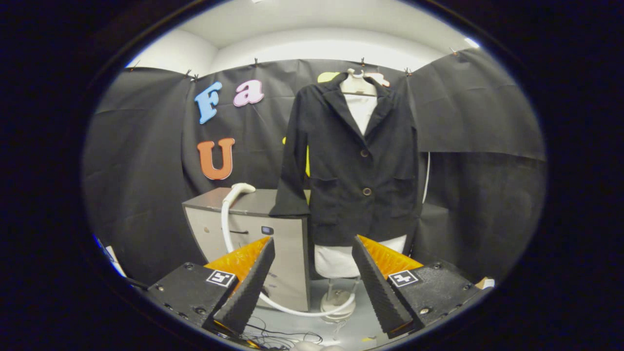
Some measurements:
**For this image, determine the depth of pixel column 366, row 174. (Unit: inches)**
16.9

**Estimate the depth separation of pixel column 327, row 70 relative to pixel column 297, row 288. (Unit: inches)**
11.4

**What's the distance from my viewpoint to the pale mannequin at column 358, row 86? (Unit: inches)**
17.4

**am i right that the grey cabinet at column 253, row 228 is further from camera than pixel column 431, row 121**
No

**I'm checking: pixel column 324, row 274 further than 40 inches from the camera?**
No

**Pixel column 279, row 85 or pixel column 204, row 267, which one's closer?**
pixel column 204, row 267

**Can you estimate how far the pale mannequin at column 358, row 86 is from pixel column 431, row 121? (Unit: inches)**
25.9

